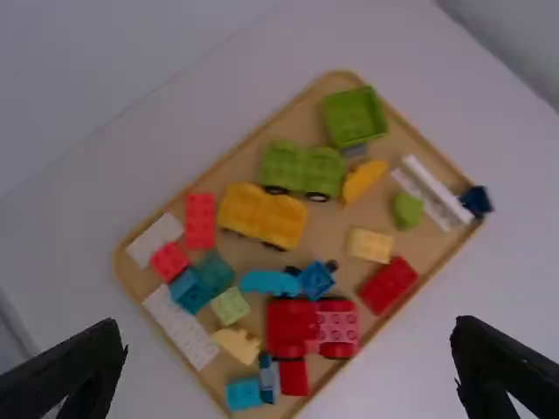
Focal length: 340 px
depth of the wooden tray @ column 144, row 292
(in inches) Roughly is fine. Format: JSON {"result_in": 15}
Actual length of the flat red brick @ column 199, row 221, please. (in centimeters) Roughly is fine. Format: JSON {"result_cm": 7}
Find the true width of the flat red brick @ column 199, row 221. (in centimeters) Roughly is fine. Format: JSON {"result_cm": 3}
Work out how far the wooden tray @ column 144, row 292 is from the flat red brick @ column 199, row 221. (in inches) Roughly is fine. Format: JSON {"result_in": 4}
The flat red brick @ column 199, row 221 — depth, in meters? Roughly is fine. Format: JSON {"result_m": 0.39}
